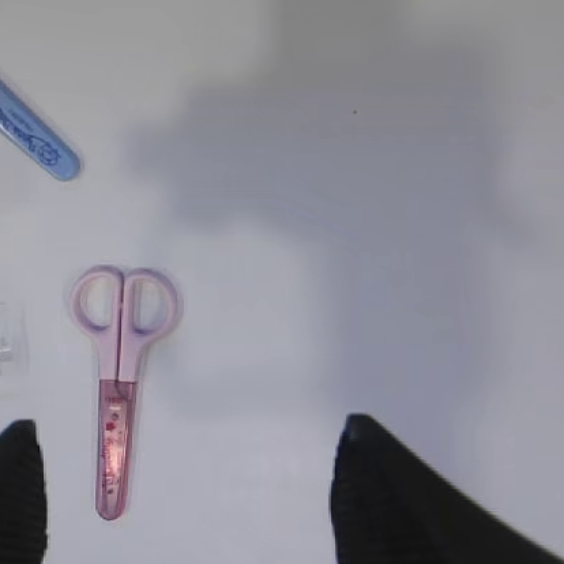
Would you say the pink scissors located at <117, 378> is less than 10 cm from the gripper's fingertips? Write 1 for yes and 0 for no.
0
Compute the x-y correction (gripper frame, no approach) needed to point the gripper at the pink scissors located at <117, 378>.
3.0 cm left, 10.0 cm down
